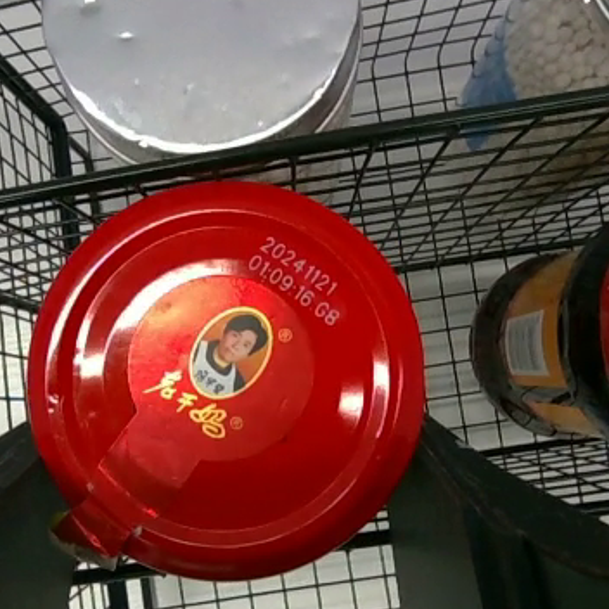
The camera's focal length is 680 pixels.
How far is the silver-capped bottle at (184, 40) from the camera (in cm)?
11.5
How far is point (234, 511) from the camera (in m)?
0.106
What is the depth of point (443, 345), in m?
0.291
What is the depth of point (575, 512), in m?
0.089
